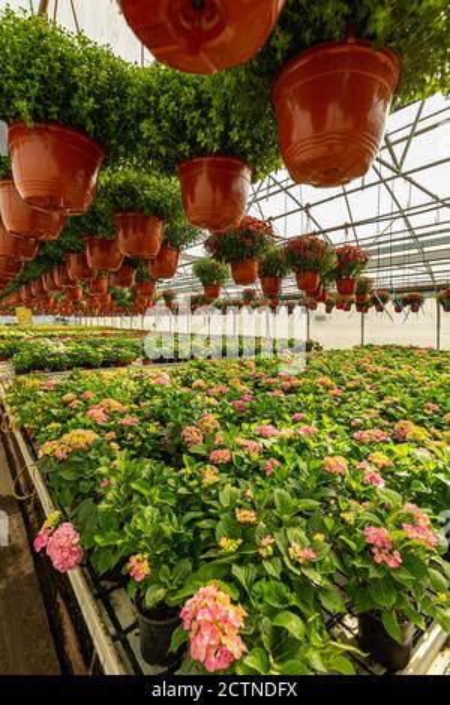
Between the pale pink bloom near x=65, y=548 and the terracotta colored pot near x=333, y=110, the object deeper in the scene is the pale pink bloom.
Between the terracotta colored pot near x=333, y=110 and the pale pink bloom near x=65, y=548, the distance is 119 centimetres.
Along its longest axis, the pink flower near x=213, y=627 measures 15 centimetres.
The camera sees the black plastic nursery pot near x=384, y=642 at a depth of 96 centimetres.
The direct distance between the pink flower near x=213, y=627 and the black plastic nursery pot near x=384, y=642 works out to 45 centimetres.
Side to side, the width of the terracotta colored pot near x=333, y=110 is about 24 centimetres.
